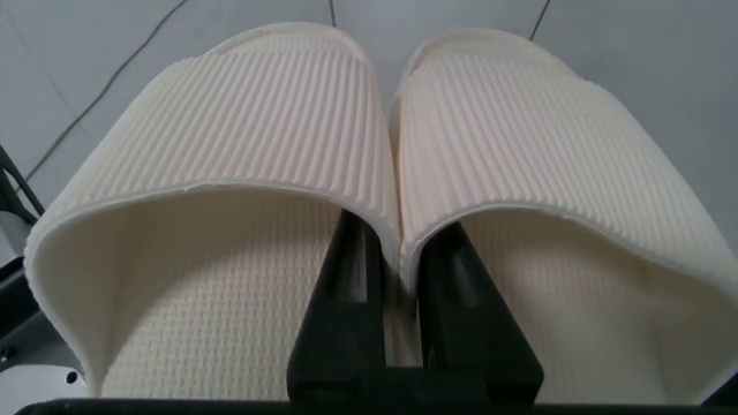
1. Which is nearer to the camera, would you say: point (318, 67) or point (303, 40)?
point (318, 67)
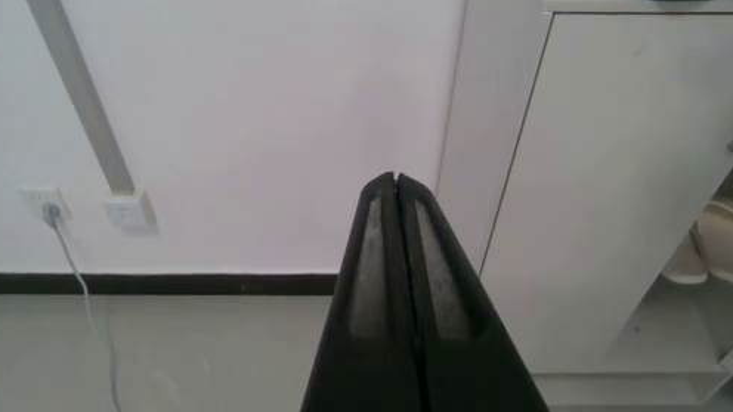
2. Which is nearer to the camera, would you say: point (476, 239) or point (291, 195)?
point (476, 239)
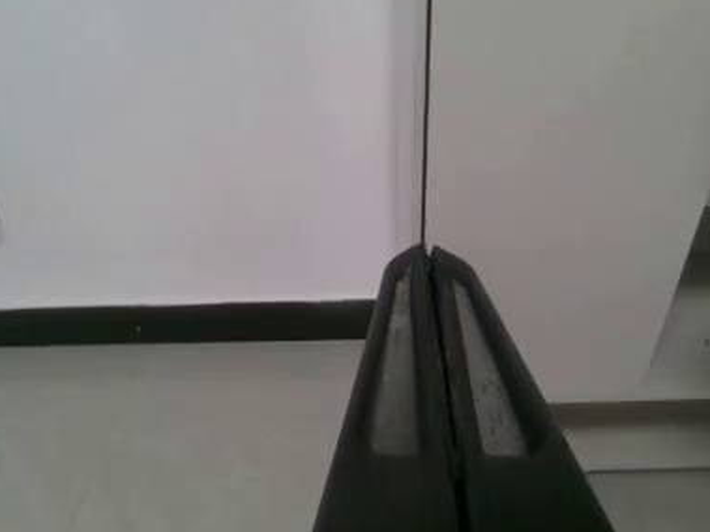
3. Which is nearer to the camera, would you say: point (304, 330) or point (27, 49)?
point (27, 49)
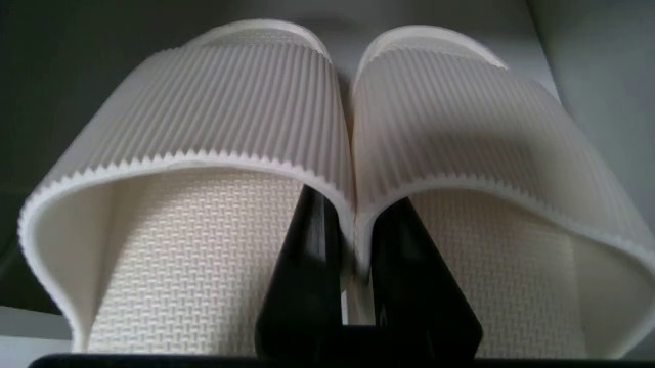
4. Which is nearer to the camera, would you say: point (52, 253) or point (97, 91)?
point (52, 253)
